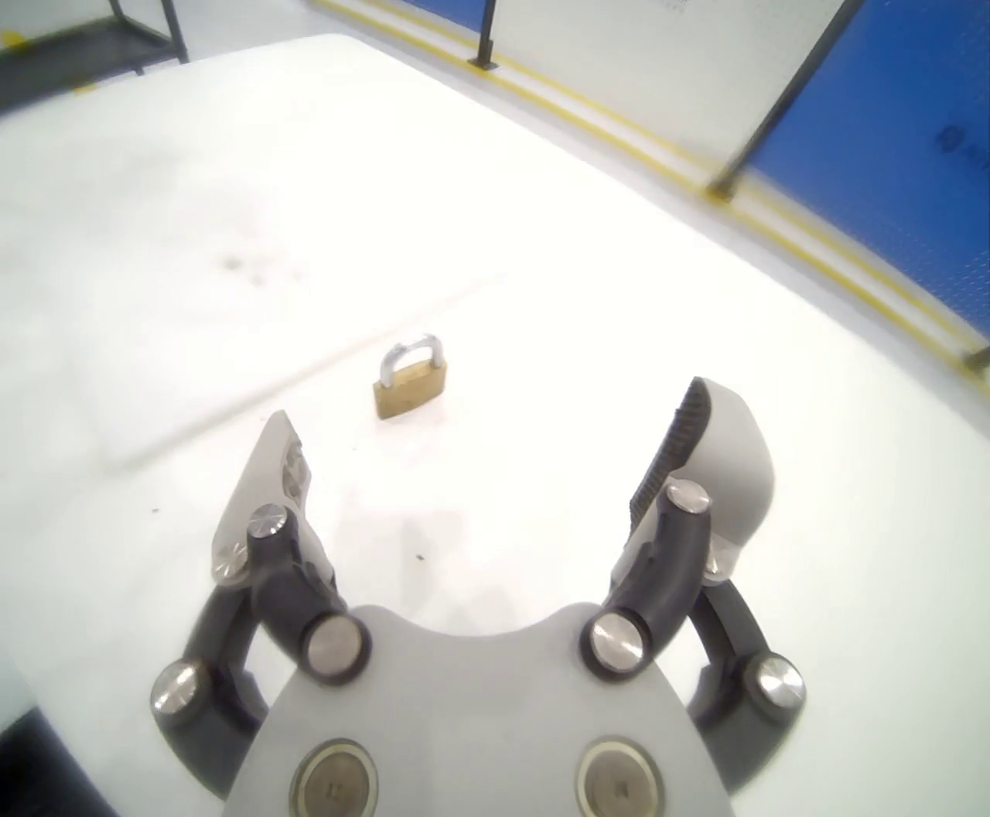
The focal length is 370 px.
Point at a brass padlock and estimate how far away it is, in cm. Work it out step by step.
Location: (404, 390)
Opposite edges: (374, 387), (446, 363)
Span in pixels = √((446 - 374)² + (387 - 363)²) = 76 px
True span ≈ 4.3 cm
Distance = focal length · true span / span in pixels = 370 · 4.3 / 76 = 20.9 cm
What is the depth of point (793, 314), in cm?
36.9
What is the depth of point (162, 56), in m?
0.797
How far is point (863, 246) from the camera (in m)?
1.563
